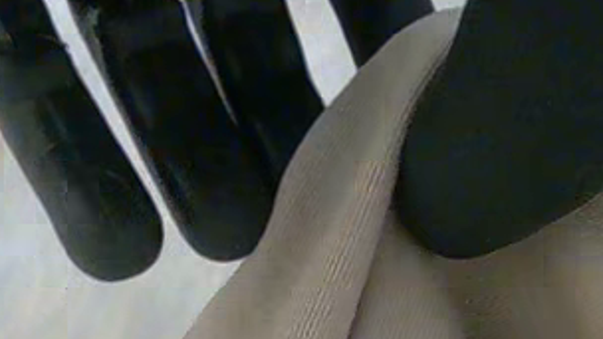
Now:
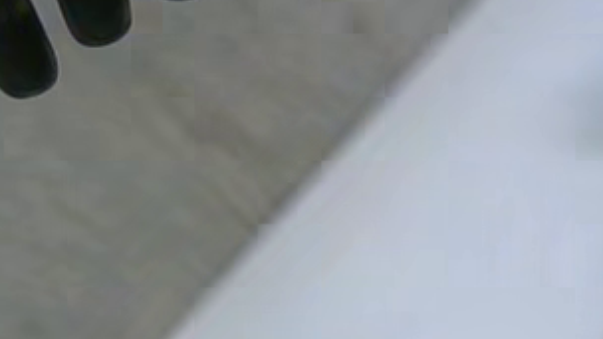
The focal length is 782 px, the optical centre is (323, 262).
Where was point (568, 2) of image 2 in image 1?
out of view
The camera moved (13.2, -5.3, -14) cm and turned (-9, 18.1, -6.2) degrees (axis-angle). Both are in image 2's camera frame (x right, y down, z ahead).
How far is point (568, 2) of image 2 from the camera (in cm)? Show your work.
Same point in image 1: out of view, so can't triangulate
Depth by eye ≈ 63.8 cm
